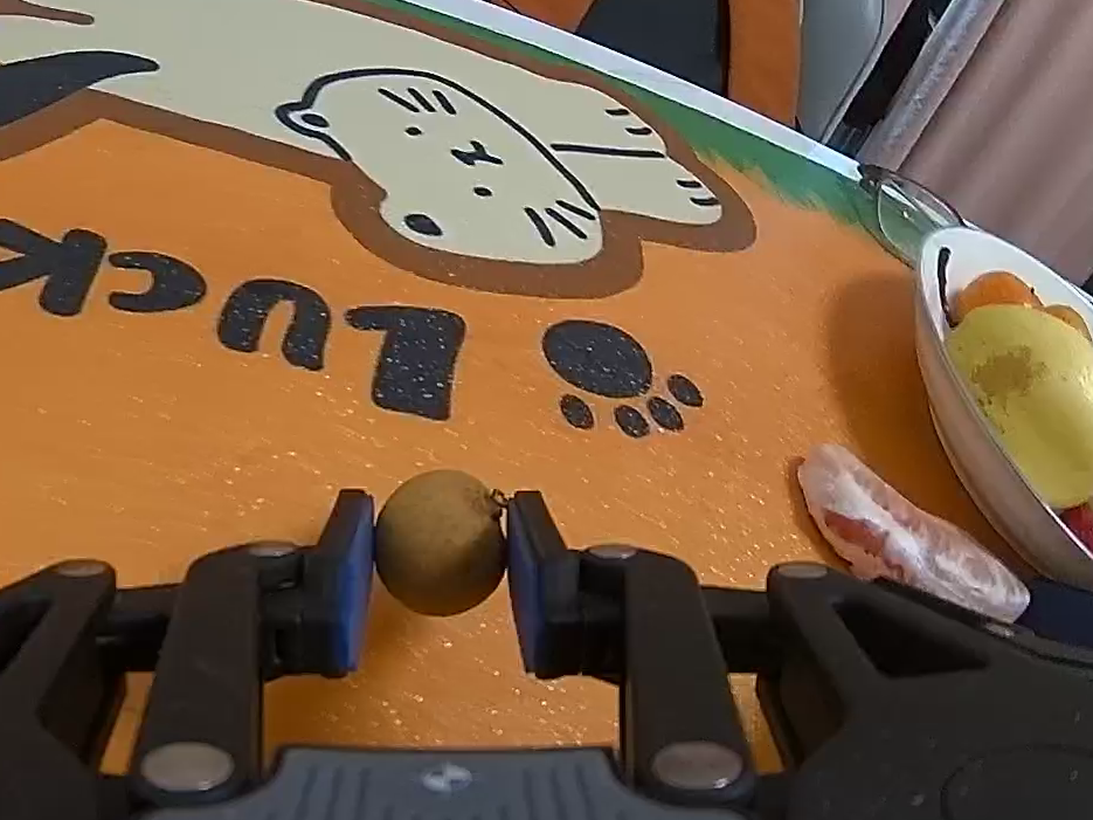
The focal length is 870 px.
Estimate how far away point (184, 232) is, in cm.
24.4
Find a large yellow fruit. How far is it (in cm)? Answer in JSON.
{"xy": [1051, 399], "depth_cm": 23.8}
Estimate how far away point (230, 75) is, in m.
0.31
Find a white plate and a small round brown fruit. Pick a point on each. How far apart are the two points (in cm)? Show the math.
White plate: at (1019, 515), depth ≈ 23.4 cm
Small round brown fruit: at (435, 536), depth ≈ 13.9 cm
Difference across the image ≈ 19.3 cm
Depth difference = 23.4 - 13.9 = 9.5 cm
Straight-line distance = √(difference across the image² + depth difference²) = √(19.3² + 9.5²) = 21.5 cm
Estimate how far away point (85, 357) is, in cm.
20.1
